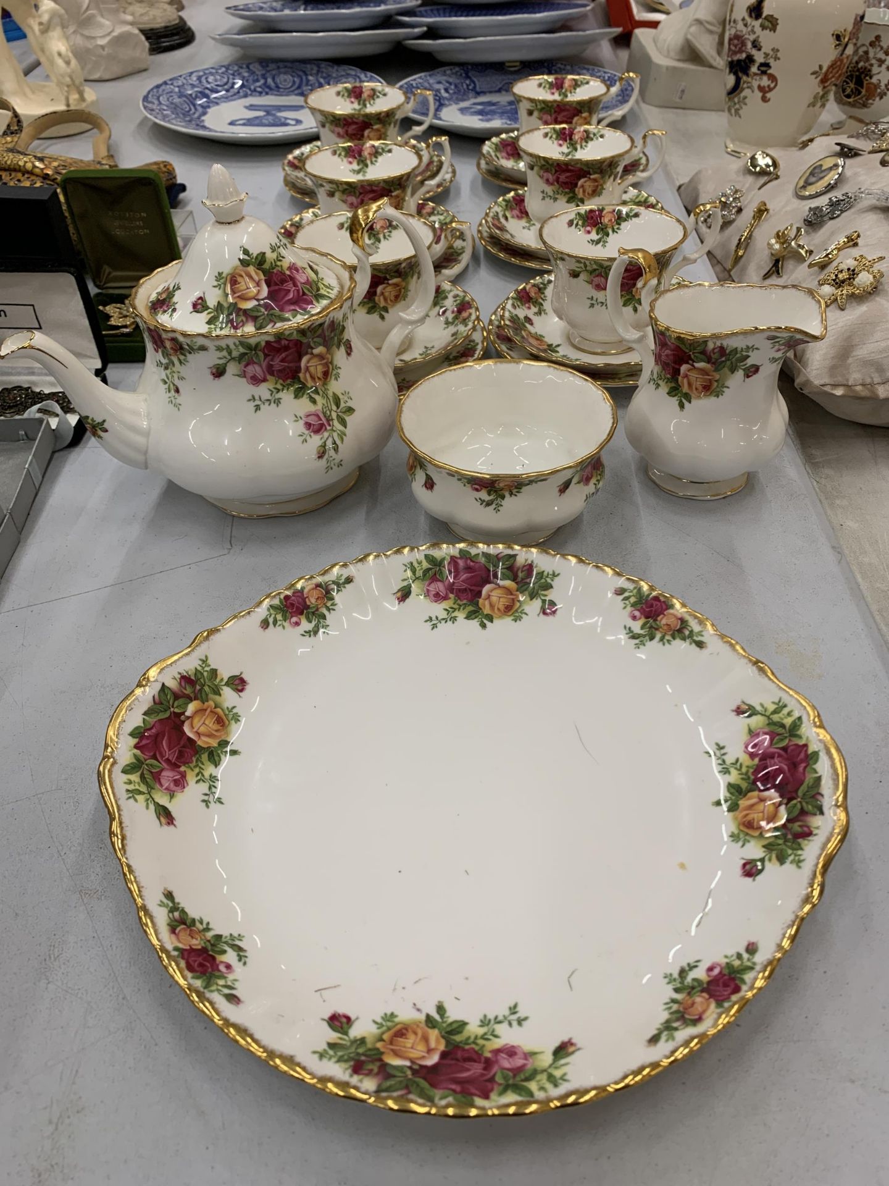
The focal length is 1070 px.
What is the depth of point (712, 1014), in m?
0.38
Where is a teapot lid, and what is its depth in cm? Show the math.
Position in the image: (241, 274)
Endpoints: (179, 267), (338, 286)
Span in the image = sqrt((338 - 179)^2 + (286 - 267)^2) = 160 px
True span: about 7.7 cm
Distance from the camera = focal length * true span / span in the image = 1070 * 7.7 / 160 = 51.5 cm
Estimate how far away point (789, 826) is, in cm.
43.1
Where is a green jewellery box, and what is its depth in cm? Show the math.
Position in the image: (118, 242)
Endpoints: (114, 168), (128, 361)
Span in the image = sqrt((128 - 114)^2 + (361 - 168)^2) = 194 px
True span: about 12.3 cm
Distance from the camera = focal length * true span / span in the image = 1070 * 12.3 / 194 = 67.8 cm
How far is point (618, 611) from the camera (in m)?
0.51
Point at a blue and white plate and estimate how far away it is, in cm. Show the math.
Position in the image: (246, 100)
Endpoints: (144, 112), (381, 81)
Span in the image = sqrt((381 - 144)^2 + (112 - 81)^2) = 239 px
True span: about 23.8 cm
Distance from the camera = focal length * true span / span in the image = 1070 * 23.8 / 239 = 106.6 cm
